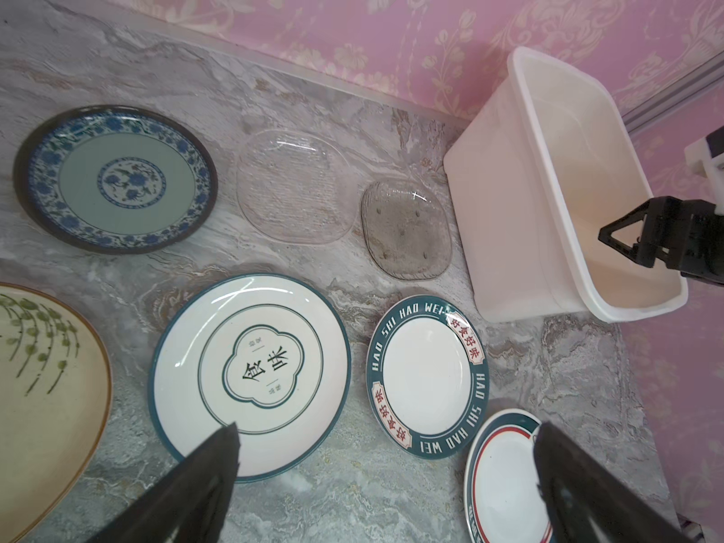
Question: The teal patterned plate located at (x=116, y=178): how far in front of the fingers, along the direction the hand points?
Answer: Still 24.2 centimeters.

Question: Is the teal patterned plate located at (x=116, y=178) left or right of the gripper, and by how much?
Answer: Approximately 26.7 centimeters left.

